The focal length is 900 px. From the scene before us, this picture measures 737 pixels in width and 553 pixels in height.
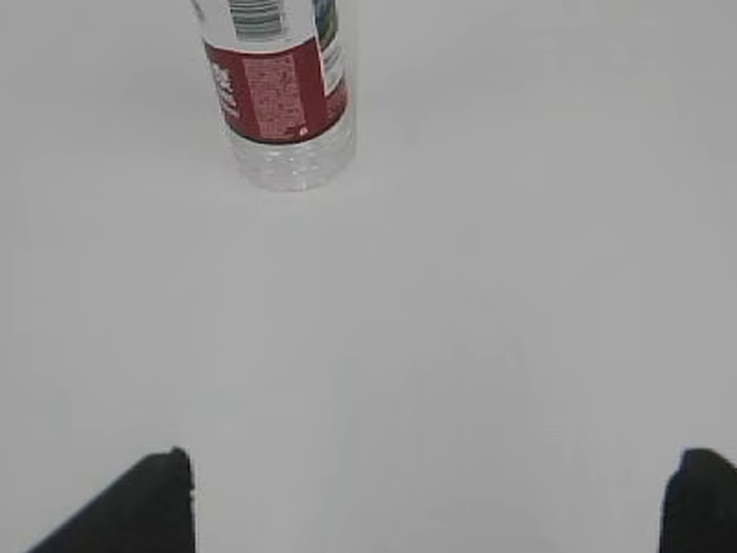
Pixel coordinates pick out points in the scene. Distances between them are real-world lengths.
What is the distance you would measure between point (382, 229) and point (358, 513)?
0.482 feet

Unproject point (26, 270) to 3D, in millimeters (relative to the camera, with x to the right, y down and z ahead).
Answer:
(-158, -3, 435)

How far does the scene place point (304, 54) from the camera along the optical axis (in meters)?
0.39

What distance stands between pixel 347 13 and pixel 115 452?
0.30 m

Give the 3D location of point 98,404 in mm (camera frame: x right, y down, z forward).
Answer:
(-112, 53, 385)

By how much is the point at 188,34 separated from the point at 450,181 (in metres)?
0.19

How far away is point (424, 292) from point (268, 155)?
3.92 inches

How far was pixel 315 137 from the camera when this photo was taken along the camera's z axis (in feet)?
1.40

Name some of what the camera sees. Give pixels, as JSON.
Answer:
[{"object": "Nongfu Spring water bottle", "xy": [264, 41]}]

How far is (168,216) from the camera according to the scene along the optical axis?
0.45 m

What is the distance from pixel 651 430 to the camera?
0.36 metres

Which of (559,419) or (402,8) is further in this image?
(402,8)

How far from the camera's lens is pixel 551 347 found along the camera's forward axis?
387mm

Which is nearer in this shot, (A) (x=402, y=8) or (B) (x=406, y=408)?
(B) (x=406, y=408)

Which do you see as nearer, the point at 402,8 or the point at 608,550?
the point at 608,550

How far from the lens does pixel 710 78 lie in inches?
19.26

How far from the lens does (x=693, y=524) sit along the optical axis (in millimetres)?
101

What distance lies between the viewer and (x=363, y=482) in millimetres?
352
